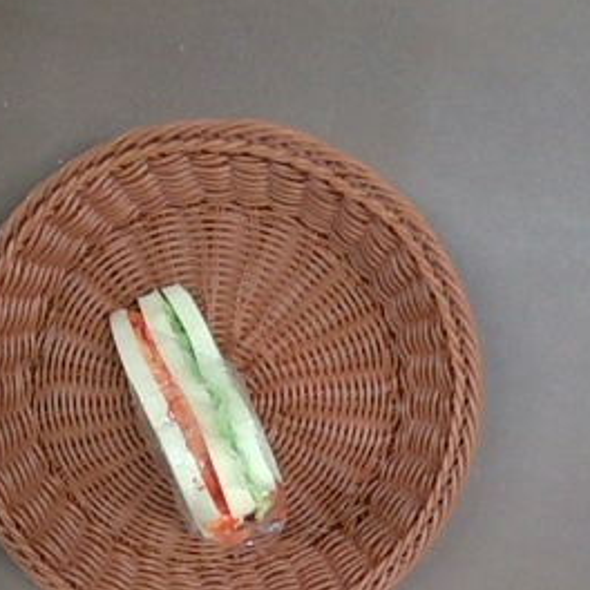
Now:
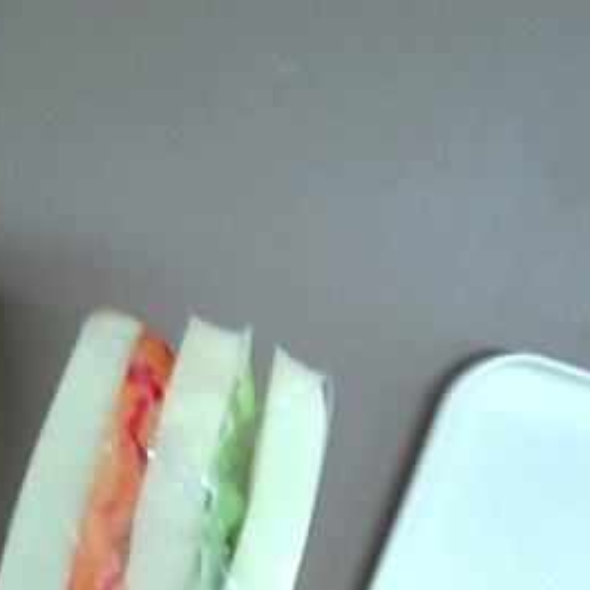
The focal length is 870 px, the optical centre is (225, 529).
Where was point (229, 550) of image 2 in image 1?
out of view
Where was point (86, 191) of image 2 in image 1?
[564, 243]
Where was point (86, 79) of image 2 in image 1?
[571, 166]
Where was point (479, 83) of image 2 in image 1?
out of view
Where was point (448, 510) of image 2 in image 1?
out of view
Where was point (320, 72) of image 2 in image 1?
out of view
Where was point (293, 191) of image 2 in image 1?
out of view
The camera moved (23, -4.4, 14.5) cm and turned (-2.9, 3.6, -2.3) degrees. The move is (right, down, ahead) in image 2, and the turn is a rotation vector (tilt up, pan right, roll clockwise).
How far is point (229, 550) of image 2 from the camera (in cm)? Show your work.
In image 1: out of view, so can't triangulate
Depth ≈ 13.2 cm
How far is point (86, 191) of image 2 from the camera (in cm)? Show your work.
In image 1: (564, 243)
Lens distortion: small
With the camera's turn undone = (564, 243) rotated by (2.9, -3.6, 2.3) degrees = (520, 213)
Parallax in x = 520 - 86 = 434 px
Pixels from centre = 520 - 225 = 295 px
Depth = (focal length × move right - pixels from centre × move ahead) / parallax = (870 × 23 - 295 × 14.5) / 434 = (20010 - 4277.5) / 434 = 15732.5 / 434 = 36.2 cm
